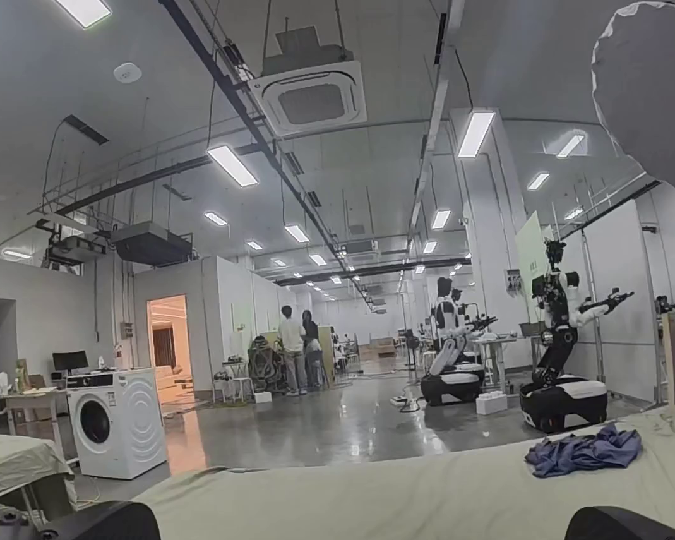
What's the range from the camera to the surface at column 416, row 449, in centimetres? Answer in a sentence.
The depth of the surface at column 416, row 449 is 245.1 centimetres.
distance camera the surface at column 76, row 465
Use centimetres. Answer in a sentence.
Relative to the camera, the surface at column 76, row 465 sits at a depth of 238.6 centimetres.
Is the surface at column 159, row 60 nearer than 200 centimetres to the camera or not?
No
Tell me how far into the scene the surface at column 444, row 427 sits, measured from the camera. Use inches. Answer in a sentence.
The camera is separated from the surface at column 444, row 427 by 117.4 inches.
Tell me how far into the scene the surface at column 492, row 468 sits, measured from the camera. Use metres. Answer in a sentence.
The estimated depth of the surface at column 492, row 468 from the camera is 0.834 metres.
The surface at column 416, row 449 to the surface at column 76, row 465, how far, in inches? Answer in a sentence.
The Euclidean distance from the surface at column 416, row 449 to the surface at column 76, row 465 measures 120.5 inches.
